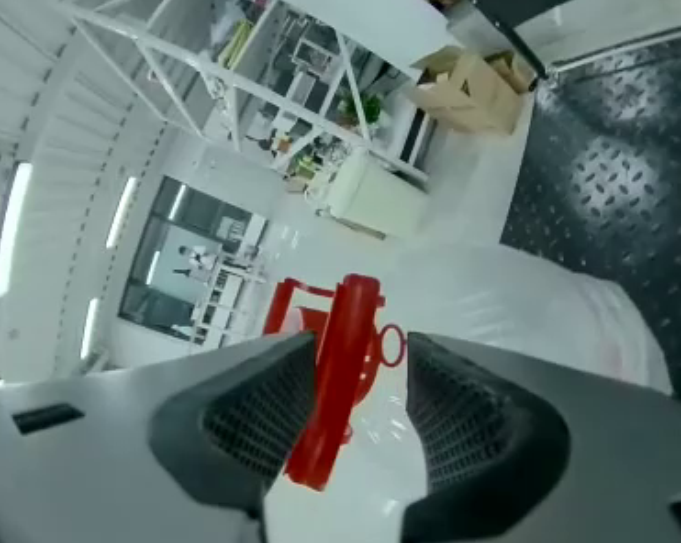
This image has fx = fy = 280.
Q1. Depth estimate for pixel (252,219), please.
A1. It's 594.7 cm away.

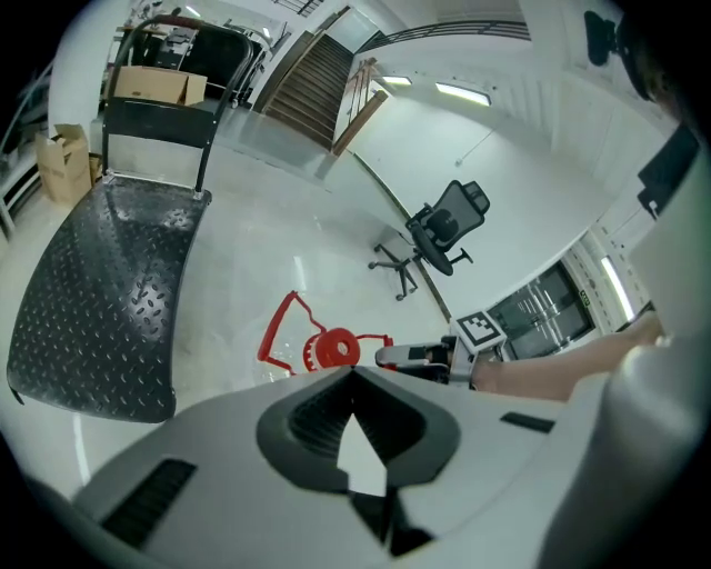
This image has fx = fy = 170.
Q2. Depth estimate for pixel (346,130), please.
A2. It's 212.6 cm away.

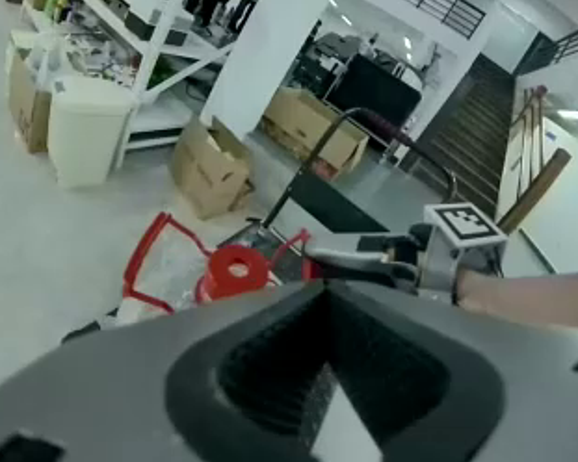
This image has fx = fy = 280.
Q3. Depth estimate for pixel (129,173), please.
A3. It's 128.1 cm away.

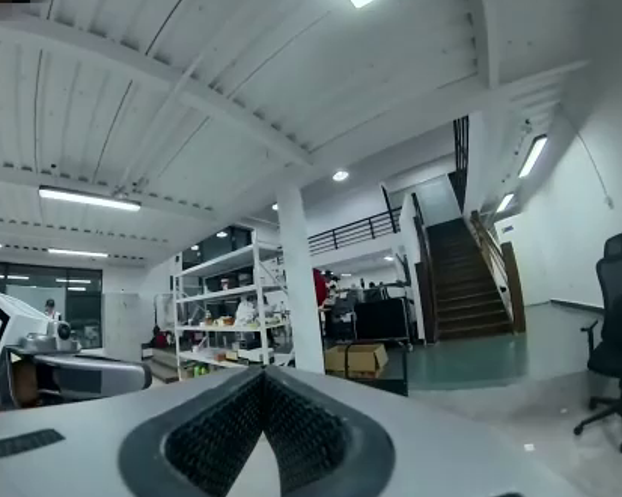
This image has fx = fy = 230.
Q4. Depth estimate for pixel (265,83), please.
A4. It's 158.8 cm away.

